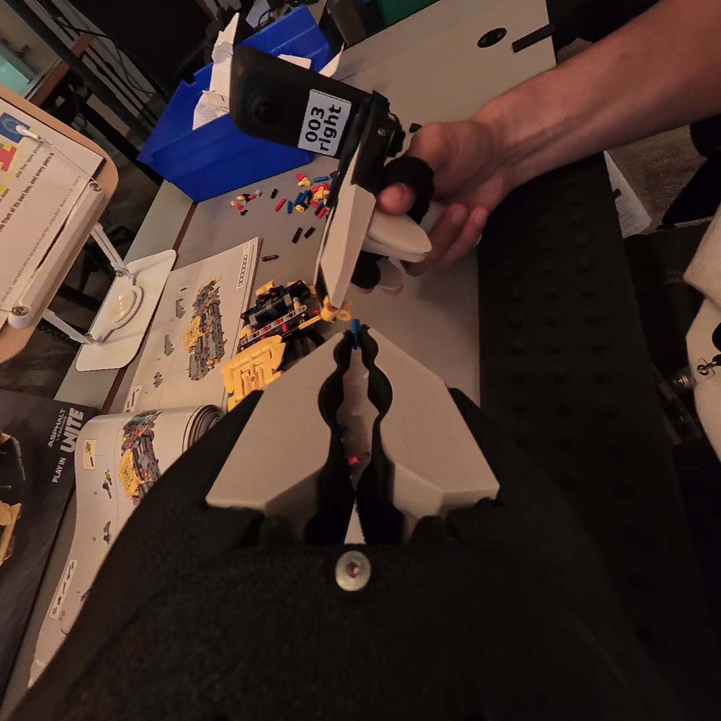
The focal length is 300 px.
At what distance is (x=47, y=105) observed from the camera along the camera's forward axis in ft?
4.713

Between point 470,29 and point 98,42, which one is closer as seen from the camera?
point 470,29

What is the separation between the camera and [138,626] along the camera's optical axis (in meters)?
0.044

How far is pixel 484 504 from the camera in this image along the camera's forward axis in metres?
0.064

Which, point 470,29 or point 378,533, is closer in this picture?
point 378,533

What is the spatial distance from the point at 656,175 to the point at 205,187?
1302 millimetres

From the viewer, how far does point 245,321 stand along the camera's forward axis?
0.384m

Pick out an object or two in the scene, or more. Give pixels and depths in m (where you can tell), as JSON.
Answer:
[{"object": "yellow connector", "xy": [336, 311], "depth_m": 0.155}, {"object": "black dotted mat", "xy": [554, 351], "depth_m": 0.207}, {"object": "blue bin", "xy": [234, 140], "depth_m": 0.441}, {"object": "small blue pin", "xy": [355, 329]}]

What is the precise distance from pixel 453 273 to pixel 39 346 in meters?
3.262

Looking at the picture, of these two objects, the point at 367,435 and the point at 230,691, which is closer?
the point at 230,691

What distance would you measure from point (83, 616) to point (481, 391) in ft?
0.749

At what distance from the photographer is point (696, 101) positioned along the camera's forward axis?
0.216 m

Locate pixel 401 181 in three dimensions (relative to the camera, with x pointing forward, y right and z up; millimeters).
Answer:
(174, 24, 103)

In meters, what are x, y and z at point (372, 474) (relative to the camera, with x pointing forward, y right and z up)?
(0.245, 0.010, -0.093)

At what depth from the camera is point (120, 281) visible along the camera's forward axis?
57.2cm

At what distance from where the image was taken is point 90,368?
49.7 centimetres

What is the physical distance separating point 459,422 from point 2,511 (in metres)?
0.516

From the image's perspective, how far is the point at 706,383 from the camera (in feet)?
0.619
